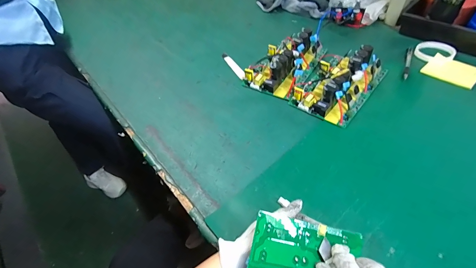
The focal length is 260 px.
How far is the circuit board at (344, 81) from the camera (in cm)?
59.5
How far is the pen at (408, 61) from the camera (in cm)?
64.9
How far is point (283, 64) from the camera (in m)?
0.636
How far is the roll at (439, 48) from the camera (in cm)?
66.9
